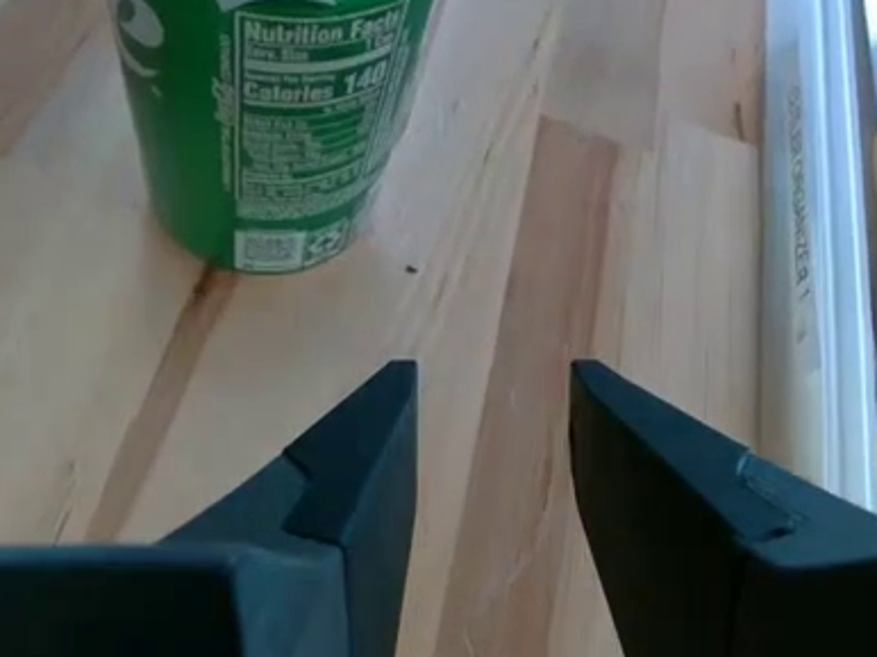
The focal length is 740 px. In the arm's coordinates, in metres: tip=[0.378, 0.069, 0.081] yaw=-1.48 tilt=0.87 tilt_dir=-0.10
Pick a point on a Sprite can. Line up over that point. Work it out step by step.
Sprite can: pixel (271, 51)
Spot straight below the gripper: (390, 505)
Offset right in the image ≈ -0.038 m
Offset up in the image ≈ 0.056 m
Image right, in the arm's axes = (cos(yaw), sin(yaw)) = (cos(-1.48), sin(-1.48)) = (0.091, -0.996)
Image up, in the arm's axes = (-sin(yaw), cos(yaw)) = (0.996, 0.091)
Move = offset right × image right + offset up × image up = -0.038 × (0.091, -0.996) + 0.056 × (0.996, 0.091) = (0.052, 0.043) m
New position = tip + move = (0.378, 0.069) + (0.052, 0.043) = (0.430, 0.112) m
Length of the move = √(0.052² + 0.043²) = 0.067 m
Already lined up (within 0.02 m)? 0.067 ≥ 0.02, so no
